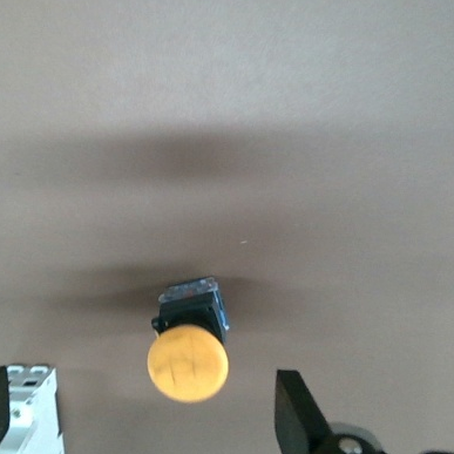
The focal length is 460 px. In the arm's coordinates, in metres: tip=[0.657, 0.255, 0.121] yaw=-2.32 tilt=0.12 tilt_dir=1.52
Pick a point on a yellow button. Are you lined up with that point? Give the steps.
Yellow button: at (188, 360)
Going straight down, the gripper lands at: (175, 273)
Gap right in the image ≈ 0.012 m
Gap up in the image ≈ -0.019 m
Image right, in the arm's axes = (cos(yaw), sin(yaw)) = (cos(-2.32), sin(-2.32)) = (-0.681, -0.732)
Image up, in the arm's axes = (-sin(yaw), cos(yaw)) = (0.732, -0.681)
Move = gap right * image right + gap up * image up = 0.012 * (-0.681, -0.732) + (-0.019) * (0.732, -0.681) = (-0.022, 0.004) m
Target = tip + move = (0.657, 0.255) + (-0.022, 0.004) = (0.635, 0.259) m
Length of the move = sqrt((-0.022)^2 + 0.004^2) = 0.022 m
Lined up (within 0.02 m)? 0.022 >= 0.02, so no
